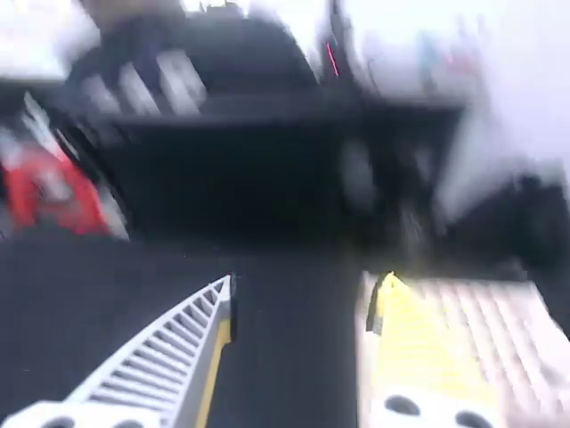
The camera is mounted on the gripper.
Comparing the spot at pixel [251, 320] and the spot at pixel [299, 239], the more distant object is the spot at pixel [299, 239].
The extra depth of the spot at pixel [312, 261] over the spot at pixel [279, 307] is 7.2 centimetres.
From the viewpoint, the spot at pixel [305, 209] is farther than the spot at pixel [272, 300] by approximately 10.0 centimetres.
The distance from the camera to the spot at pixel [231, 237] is 59.7 centimetres.
